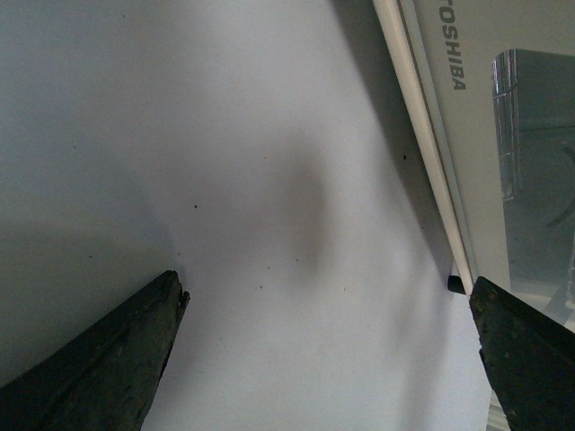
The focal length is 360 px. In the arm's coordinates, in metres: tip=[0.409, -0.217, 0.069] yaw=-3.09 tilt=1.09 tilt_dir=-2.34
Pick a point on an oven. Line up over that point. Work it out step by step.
Oven: pixel (466, 135)
Where the gripper would land: (239, 280)
Gap right in the image: about 0.097 m
Gap up in the image: about 0.070 m
Image right, in the arm's axes = (cos(yaw), sin(yaw)) = (cos(-3.09), sin(-3.09)) = (-0.999, -0.052)
Image up, in the arm's axes = (-sin(yaw), cos(yaw)) = (0.052, -0.999)
Move = gap right * image right + gap up * image up = 0.097 * (-0.999, -0.052) + 0.070 * (0.052, -0.999) = (-0.093, -0.075) m
Goal = tip + move = (0.409, -0.217) + (-0.093, -0.075) = (0.316, -0.292) m
Distance to move = sqrt((-0.093)^2 + (-0.075)^2) = 0.119 m
Lined up before the move (within 0.02 m)? 0.119 >= 0.02, so no
